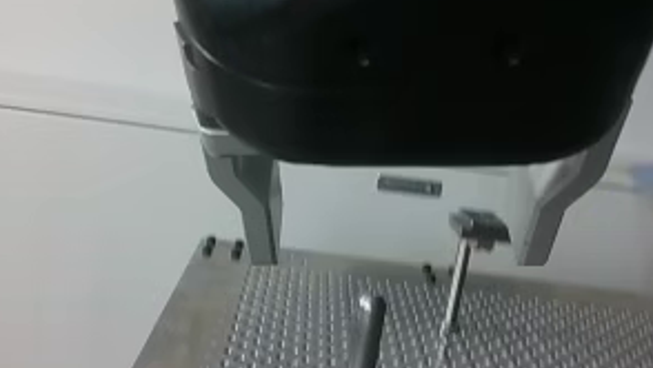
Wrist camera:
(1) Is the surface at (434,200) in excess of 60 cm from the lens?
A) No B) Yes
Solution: B
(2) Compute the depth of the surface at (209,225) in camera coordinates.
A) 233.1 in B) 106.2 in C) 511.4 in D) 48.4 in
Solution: D
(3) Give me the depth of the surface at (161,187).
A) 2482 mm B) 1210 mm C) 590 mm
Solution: B
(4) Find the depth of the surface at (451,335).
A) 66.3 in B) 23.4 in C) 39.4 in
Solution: B
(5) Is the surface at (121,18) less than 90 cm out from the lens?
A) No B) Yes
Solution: A
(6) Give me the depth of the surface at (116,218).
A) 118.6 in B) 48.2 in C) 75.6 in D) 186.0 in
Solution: B
